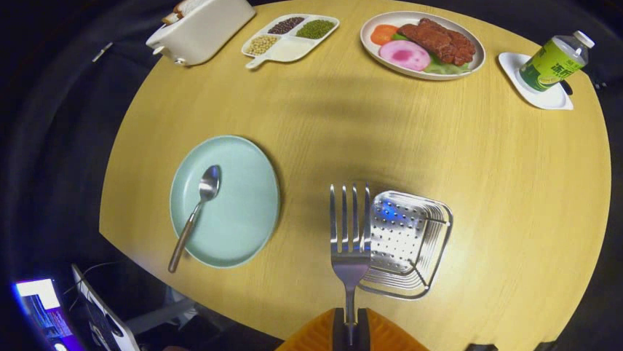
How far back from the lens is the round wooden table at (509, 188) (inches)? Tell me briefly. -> Approximately 9.5 inches.
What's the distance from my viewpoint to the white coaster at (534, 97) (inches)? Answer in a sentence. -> I'd estimate 9.6 inches.
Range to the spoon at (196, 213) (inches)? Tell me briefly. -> About 13.8 inches.
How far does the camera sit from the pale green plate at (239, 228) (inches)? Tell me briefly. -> Looks like 13.3 inches.
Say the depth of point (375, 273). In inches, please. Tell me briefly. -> Estimated at 10.3 inches.
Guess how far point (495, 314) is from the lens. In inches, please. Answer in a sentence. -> It's about 7.9 inches away.
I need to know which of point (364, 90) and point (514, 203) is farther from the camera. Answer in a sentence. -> Point (364, 90), it's more distant.
